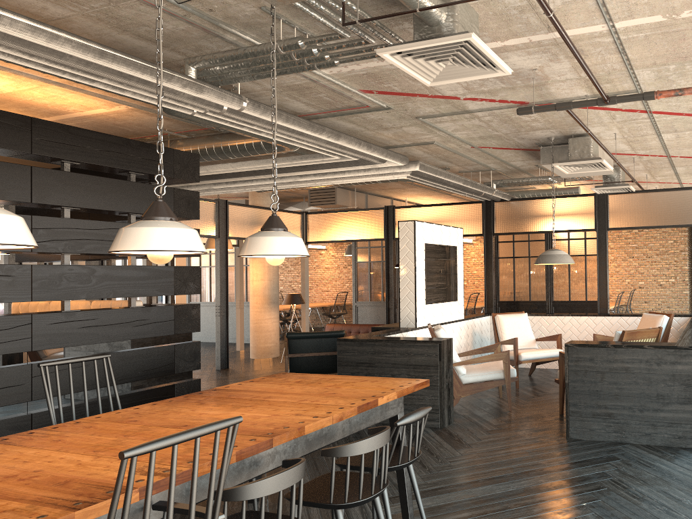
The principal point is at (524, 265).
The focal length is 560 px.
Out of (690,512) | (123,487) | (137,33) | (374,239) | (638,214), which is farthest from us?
(374,239)

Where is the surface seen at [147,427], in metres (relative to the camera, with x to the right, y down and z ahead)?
(-1.66, 0.72, 2.48)

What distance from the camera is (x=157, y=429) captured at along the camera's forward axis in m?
2.45

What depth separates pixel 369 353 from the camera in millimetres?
5553

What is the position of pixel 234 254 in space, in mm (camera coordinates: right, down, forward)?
(-6668, -247, 12918)

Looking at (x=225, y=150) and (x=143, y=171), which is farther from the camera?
(x=225, y=150)

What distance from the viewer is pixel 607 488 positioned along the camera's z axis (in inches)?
147

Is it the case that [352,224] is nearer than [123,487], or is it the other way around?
[123,487]

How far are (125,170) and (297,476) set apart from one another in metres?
4.45

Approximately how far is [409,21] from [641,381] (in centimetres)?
325

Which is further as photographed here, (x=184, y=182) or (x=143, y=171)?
(x=184, y=182)

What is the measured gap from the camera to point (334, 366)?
7043mm

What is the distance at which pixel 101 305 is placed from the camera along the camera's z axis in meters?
5.59

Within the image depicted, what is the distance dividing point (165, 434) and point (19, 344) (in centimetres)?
304

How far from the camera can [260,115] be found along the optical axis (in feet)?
14.3

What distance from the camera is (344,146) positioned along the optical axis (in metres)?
5.58

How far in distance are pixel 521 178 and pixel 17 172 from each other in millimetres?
5900

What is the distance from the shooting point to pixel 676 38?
13.2 ft

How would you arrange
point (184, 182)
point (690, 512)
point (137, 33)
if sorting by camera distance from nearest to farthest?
point (690, 512)
point (137, 33)
point (184, 182)

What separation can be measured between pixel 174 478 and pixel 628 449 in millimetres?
3661

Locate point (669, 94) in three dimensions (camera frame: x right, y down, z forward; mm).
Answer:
(1080, -1272, 4201)

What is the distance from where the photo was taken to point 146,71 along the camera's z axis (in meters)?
3.46

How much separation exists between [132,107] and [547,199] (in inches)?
227
